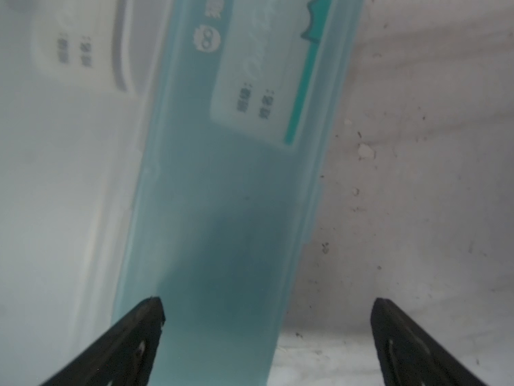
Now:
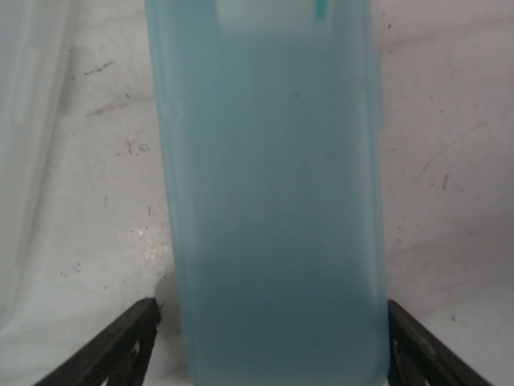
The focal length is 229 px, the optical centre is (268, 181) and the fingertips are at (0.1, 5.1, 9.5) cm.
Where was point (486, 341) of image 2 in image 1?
[506, 383]
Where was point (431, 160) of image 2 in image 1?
[459, 229]
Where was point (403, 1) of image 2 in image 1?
[436, 96]
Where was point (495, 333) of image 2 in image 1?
[513, 376]
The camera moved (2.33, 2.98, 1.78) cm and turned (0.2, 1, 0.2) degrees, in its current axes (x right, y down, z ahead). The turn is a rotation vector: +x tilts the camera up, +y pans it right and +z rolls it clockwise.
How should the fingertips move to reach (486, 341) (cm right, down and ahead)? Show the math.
Same point in image 1: (506, 383)
Lens distortion: small, but non-square pixels can throw off triangulation
Depth by eye ~ 10.0 cm
Right of the camera ~ 9.5 cm
Down from the camera ~ 6.5 cm
From the fingertips = (right, down, depth) - fingertips = (9.5, 6.5, 10.0) - (0.1, 5.1, 9.5) = (9.4, 1.4, 0.5) cm
Between the fingers? no
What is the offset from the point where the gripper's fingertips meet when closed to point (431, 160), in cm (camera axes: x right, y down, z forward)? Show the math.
Same point in image 1: (459, 229)
Lens distortion: small
Corrected for the turn = (459, 229) rotated by (-0.2, -1, -0.2) degrees = (453, 228)
Shift in y = 228 - 160 = 68 px
Pixels from centre = 228 - 181 = 47 px
Depth = (focal length * move down - pixels from centre * move ahead) / shift = (229 * 2.98 - 47 * 1.78) / 68 = (682.42 - 83.66) / 68 = 598.76 / 68 = 8.8 cm
Right of the camera = (x - centre x) * depth / focal length = (431 - 268) * 8.8 / 229 = 6.3 cm
Down from the camera = (y - centre y) * depth / focal length = (160 - 181) * 8.8 / 229 = -0.8 cm
From the fingertips = (right, down, depth) - fingertips = (6.3, -0.8, 8.8) - (0.1, 5.1, 9.5) = (6.2, -5.9, -0.7) cm
Between the fingers? no
